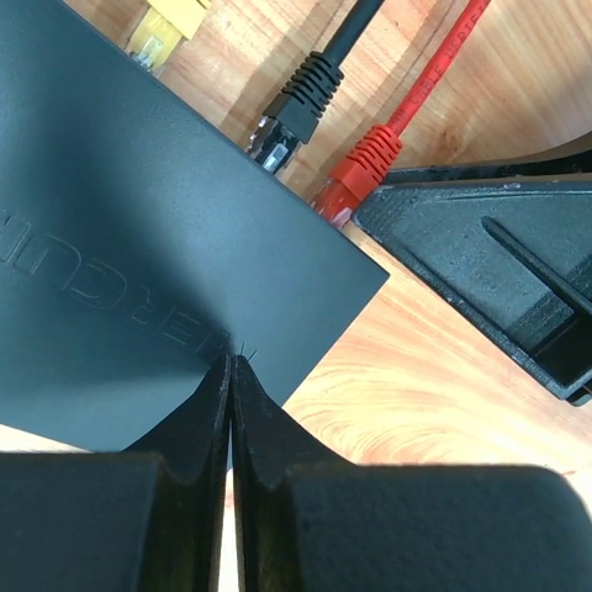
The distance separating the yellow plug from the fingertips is 97 millimeters.
